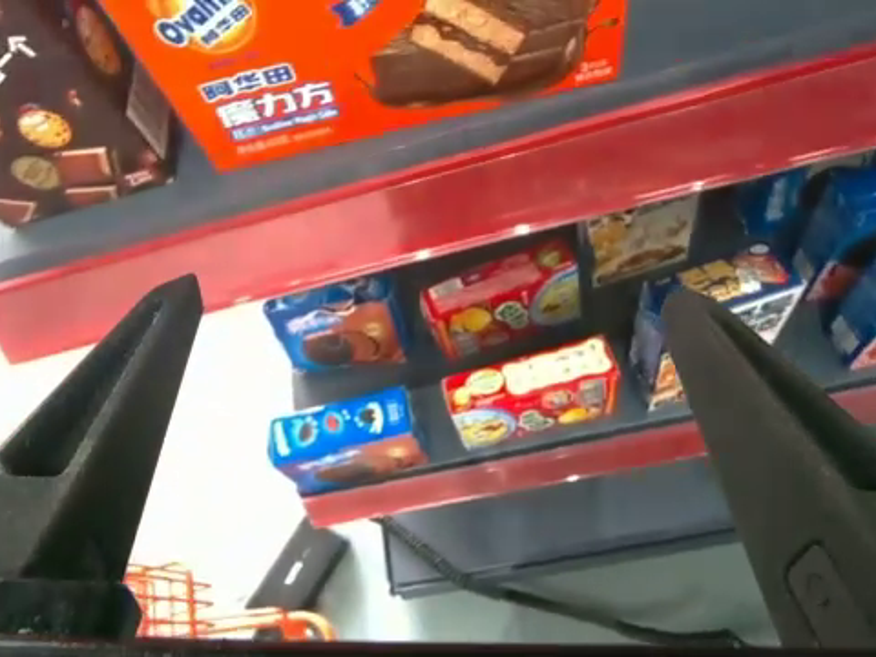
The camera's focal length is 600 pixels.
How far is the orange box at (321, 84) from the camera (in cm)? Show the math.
Real size ≈ 15.1 cm
Edge pixels: (157, 84), (588, 84)
Size in pixels = 588 - 157 = 431 px
Depth = focal length · real size / size in pixels = 600 · 15.1 / 431 = 21.0 cm
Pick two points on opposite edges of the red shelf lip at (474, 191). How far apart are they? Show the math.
Real size ≈ 3.6 cm
Edge pixels: (465, 153), (487, 242)
Size in pixels = √((487 - 465)² + (242 - 153)²) = 92 px
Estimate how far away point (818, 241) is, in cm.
50.4
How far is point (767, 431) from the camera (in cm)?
9.0
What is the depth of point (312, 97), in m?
0.214
